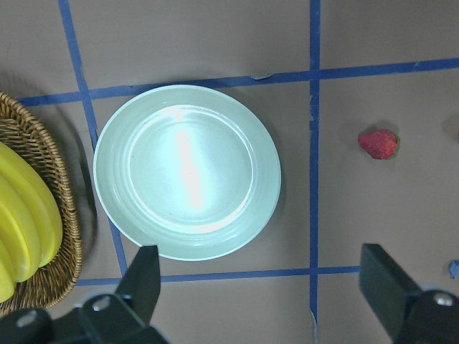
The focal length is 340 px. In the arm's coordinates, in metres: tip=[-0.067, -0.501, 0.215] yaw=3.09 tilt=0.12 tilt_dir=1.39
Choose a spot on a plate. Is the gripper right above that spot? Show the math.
Plate: at (186, 172)
Spot straight below the gripper: (252, 146)
Offset right in the picture ≈ -0.073 m
Offset up in the picture ≈ -0.031 m
Picture right, in the arm's axes = (cos(yaw), sin(yaw)) = (cos(3.09), sin(3.09)) = (-0.999, 0.052)
Picture up, in the arm's axes = (-sin(yaw), cos(yaw)) = (-0.052, -0.999)
Move = offset right × picture right + offset up × picture up = -0.073 × (-0.999, 0.052) + (-0.031) × (-0.052, -0.999) = (0.075, 0.027) m
Goal = tip + move = (-0.067, -0.501) + (0.075, 0.027) = (0.008, -0.474) m
Length of the move = √(0.075² + 0.027²) = 0.080 m
Lined up (within 0.02 m)? 0.080 ≥ 0.02, so no
